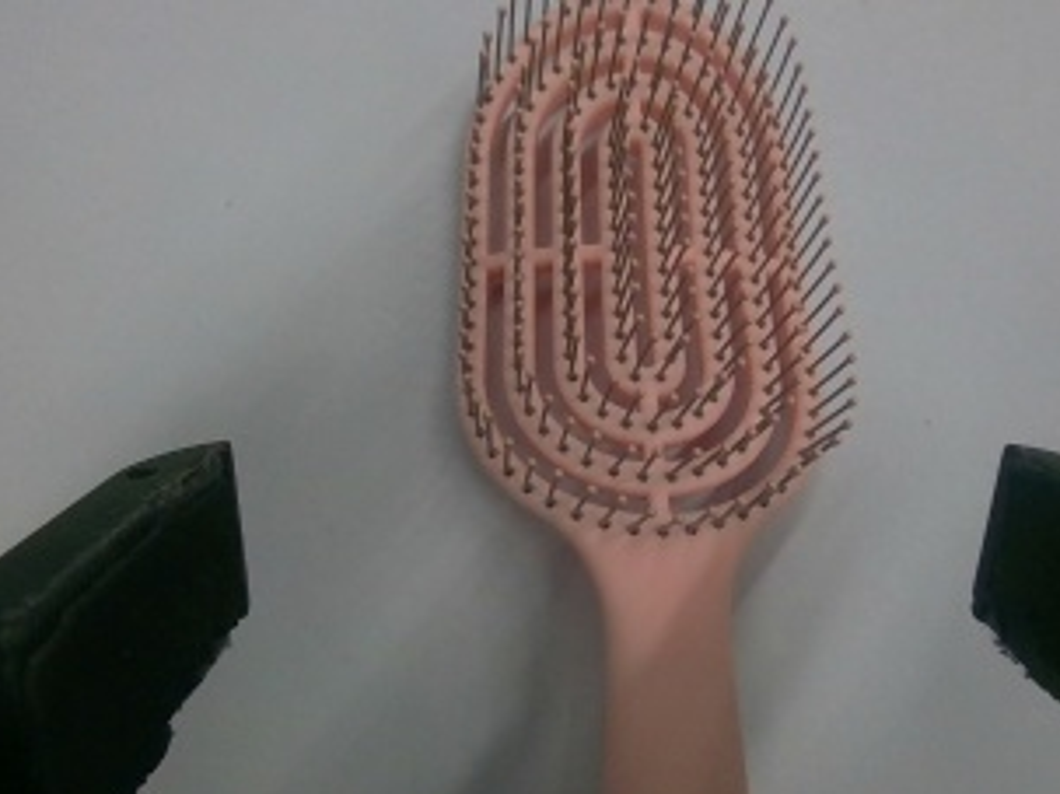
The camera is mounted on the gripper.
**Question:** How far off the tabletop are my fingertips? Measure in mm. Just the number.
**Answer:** 40

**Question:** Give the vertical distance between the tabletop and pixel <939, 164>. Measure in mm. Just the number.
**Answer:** 0

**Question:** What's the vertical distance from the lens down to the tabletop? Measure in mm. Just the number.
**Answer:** 150

